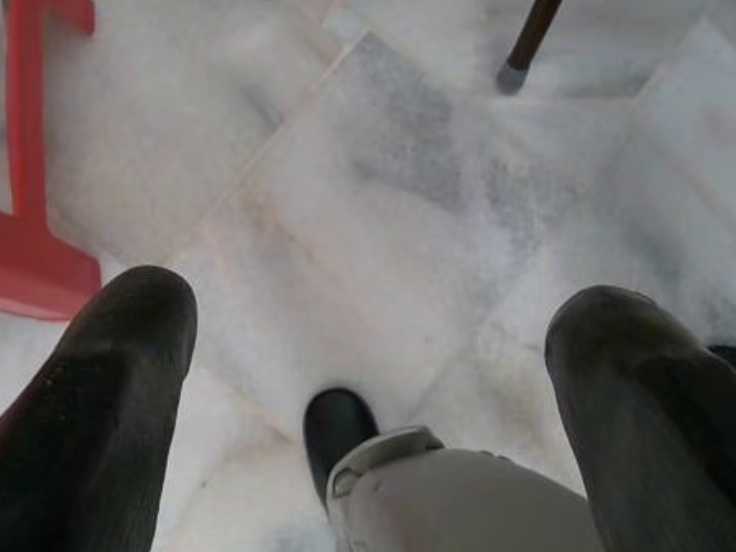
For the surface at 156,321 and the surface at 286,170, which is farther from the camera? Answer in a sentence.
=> The surface at 286,170 is deeper.
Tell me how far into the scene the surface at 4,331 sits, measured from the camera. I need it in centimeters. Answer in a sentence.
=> That's 63.1 centimetres.
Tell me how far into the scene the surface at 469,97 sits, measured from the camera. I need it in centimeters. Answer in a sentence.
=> I'd estimate 67.4 centimetres.
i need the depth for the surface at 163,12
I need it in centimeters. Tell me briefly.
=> Around 66.7 centimetres.
